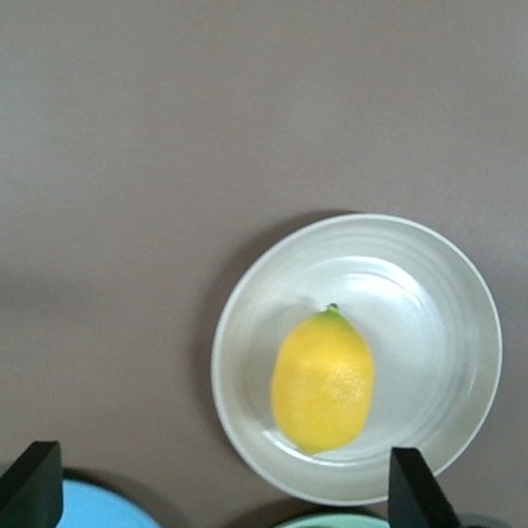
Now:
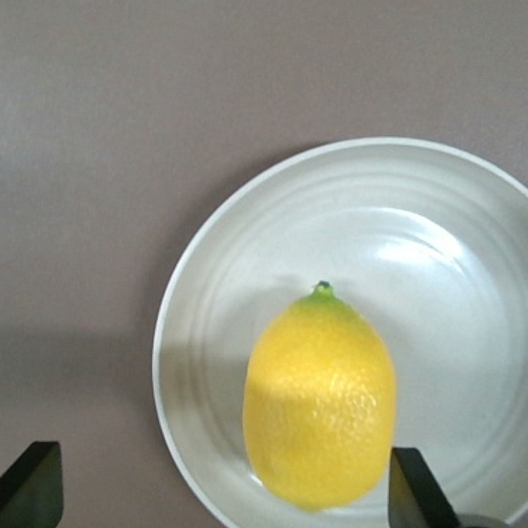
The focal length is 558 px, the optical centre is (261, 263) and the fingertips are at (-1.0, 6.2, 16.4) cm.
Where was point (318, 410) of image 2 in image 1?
[328, 384]
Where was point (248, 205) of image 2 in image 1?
[288, 248]
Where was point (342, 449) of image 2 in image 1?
[340, 411]
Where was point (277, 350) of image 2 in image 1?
[303, 345]
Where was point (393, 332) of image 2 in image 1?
[372, 340]
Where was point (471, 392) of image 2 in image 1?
[417, 387]
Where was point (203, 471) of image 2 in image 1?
[235, 425]
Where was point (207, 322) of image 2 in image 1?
[248, 322]
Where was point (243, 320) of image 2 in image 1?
[272, 323]
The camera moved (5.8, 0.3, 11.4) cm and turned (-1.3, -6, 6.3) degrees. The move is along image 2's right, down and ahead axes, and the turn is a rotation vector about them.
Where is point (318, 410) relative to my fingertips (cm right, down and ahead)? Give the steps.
In image 1: (328, 384)
Lens distortion: small
Corrected for the turn = (328, 384) rotated by (1.3, 6, -6.3) degrees = (400, 362)
Disparity in x = 400 − 318 = 82 px
Pixels from centre = 400 − 261 = 139 px
Depth = (focal length × move right − pixels from centre × move ahead) ÷ disparity = (558 × 5.8 − 139 × 11.4) ÷ 82 = (3236.4 − 1584.6) ÷ 82 = 1651.8 ÷ 82 = 20.1 cm
Right of the camera = (x − centre x) × depth ÷ focal length = (318 − 261) × 20.1 ÷ 558 = 2.1 cm
Down from the camera = (y − centre y) × depth ÷ focal length = (410 − 263) × 20.1 ÷ 558 = 5.3 cm
Offset = (right, down, depth) − fingertips = (2.1, 5.3, 20.1) − (-1.0, 6.2, 16.4) = (3.1, -0.9, 3.7) cm
Between the fingers? no
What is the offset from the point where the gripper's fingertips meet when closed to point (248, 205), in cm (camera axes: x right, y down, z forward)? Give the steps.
In image 1: (288, 248)
Lens distortion: small
Corrected for the turn = (288, 248) rotated by (1.3, 6, -6.3) degrees = (344, 229)
Disparity in x = 344 − 248 = 96 px
Pixels from centre = 344 − 261 = 83 px
Depth = (focal length × move right − pixels from centre × move ahead) ÷ disparity = (558 × 5.8 − 83 × 11.4) ÷ 96 = (3236.4 − 946.2) ÷ 96 = 2290.2 ÷ 96 = 23.9 cm
Right of the camera = (x − centre x) × depth ÷ focal length = (248 − 261) × 23.9 ÷ 558 = -0.6 cm
Down from the camera = (y − centre y) × depth ÷ focal length = (205 − 263) × 23.9 ÷ 558 = -2.5 cm
Offset = (right, down, depth) − fingertips = (-0.6, -2.5, 23.9) − (-1.0, 6.2, 16.4) = (0.4, -8.7, 7.5) cm
Between the fingers? no
